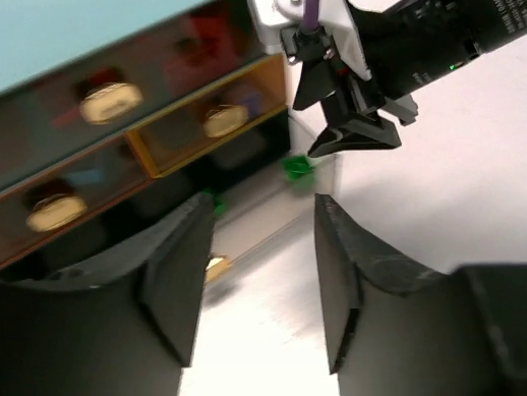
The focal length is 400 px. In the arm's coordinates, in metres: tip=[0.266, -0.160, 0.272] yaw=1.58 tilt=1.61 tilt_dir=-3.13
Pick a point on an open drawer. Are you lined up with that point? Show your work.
Open drawer: at (254, 223)
Spot straight below the gripper: (292, 376)
Offset right in the image ≈ -0.040 m
Offset up in the image ≈ 0.153 m
Image right, in the arm's axes = (cos(yaw), sin(yaw)) = (cos(1.58), sin(1.58)) = (-0.009, 1.000)
Image up, in the arm's axes = (-sin(yaw), cos(yaw)) = (-1.000, -0.009)
Move = offset right × image right + offset up × image up = -0.040 × (-0.009, 1.000) + 0.153 × (-1.000, -0.009) = (-0.153, -0.041) m
Goal = tip + move = (0.266, -0.160) + (-0.153, -0.041) = (0.113, -0.201) m
Distance to move = √((-0.153)² + (-0.041)²) = 0.158 m
Lined up (within 0.02 m)? 0.158 ≥ 0.02, so no
